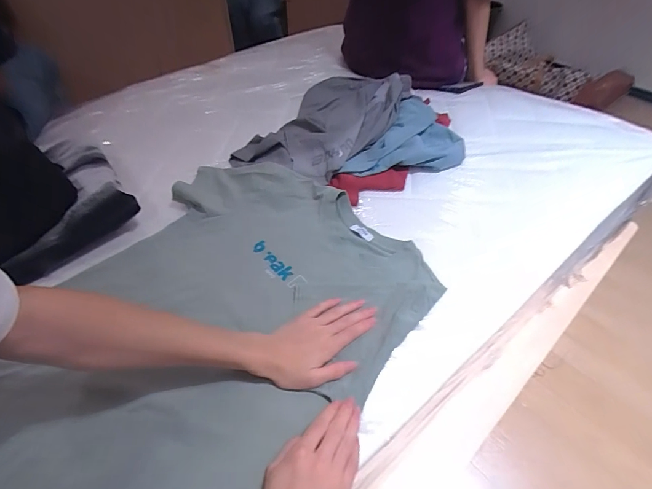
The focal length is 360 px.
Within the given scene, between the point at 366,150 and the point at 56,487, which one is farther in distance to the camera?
the point at 366,150

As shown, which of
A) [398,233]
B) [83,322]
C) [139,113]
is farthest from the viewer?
[139,113]

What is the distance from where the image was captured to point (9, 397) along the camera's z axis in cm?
43.2

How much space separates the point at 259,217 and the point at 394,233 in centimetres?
23.8

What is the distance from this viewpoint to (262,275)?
0.56 meters

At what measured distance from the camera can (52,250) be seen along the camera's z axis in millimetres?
537

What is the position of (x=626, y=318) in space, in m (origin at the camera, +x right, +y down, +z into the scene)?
(0.821, 0.202, 0.981)

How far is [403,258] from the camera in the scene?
56.6 cm

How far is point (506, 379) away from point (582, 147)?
49.7 cm

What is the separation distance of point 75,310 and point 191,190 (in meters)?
0.36

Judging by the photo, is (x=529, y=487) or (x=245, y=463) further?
(x=529, y=487)

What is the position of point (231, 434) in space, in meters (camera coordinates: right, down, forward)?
(-0.107, 0.215, 0.407)

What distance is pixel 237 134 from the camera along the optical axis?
947 mm

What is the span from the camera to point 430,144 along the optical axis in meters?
0.74

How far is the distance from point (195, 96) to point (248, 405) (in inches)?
32.08

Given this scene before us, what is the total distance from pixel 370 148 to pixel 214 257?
37.3 centimetres

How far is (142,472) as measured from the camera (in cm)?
38.1

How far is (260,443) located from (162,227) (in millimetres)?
395

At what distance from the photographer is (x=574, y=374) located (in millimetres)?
946

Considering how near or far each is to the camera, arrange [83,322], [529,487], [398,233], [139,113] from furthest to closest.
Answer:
[139,113]
[529,487]
[398,233]
[83,322]

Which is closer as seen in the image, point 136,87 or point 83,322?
point 83,322

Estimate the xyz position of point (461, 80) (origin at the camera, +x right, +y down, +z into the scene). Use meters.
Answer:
(0.368, -0.446, 0.974)

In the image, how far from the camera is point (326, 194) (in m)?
0.64
